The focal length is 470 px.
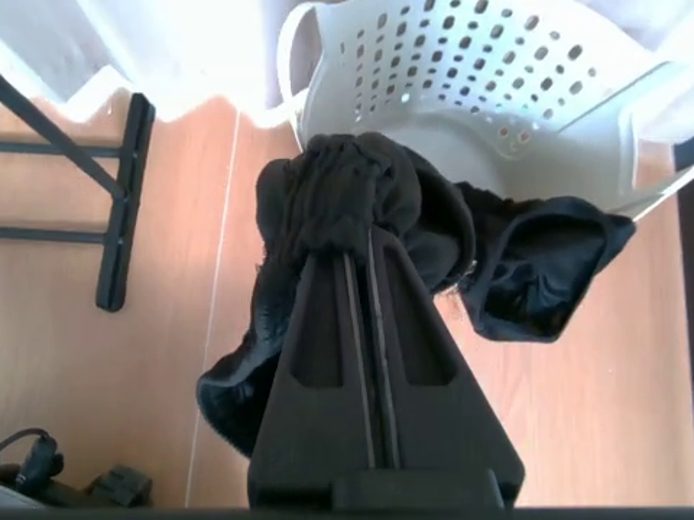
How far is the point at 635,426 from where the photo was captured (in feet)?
2.64

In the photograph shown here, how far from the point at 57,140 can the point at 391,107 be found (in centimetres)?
52.2

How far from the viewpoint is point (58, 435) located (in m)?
0.75

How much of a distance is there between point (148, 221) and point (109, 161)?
0.478ft

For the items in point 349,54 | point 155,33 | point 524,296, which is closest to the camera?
point 524,296

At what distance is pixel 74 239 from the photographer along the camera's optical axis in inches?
31.86

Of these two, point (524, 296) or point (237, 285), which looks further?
point (237, 285)

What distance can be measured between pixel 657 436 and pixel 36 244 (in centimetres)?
112.9

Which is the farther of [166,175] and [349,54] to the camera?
[166,175]

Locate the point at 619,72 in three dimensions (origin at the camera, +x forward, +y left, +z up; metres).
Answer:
(0.597, -0.338, 0.233)

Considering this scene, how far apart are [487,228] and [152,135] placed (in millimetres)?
671

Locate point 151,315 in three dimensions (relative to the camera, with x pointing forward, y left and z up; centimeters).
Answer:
(80.0, 34.4, -9.8)

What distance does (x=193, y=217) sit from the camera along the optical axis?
0.84m

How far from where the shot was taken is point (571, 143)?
0.69 metres

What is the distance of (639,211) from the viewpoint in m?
0.51

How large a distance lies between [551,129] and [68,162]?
0.85 metres

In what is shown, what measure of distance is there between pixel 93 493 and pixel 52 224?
47.4 cm

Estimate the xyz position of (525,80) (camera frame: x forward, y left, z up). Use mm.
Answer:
(711, -265, 269)

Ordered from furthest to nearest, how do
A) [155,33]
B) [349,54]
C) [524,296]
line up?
1. [155,33]
2. [349,54]
3. [524,296]

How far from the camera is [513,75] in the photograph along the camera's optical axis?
2.354 feet

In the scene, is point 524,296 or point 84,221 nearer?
point 524,296

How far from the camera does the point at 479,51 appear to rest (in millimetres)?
703

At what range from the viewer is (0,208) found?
82.7 cm
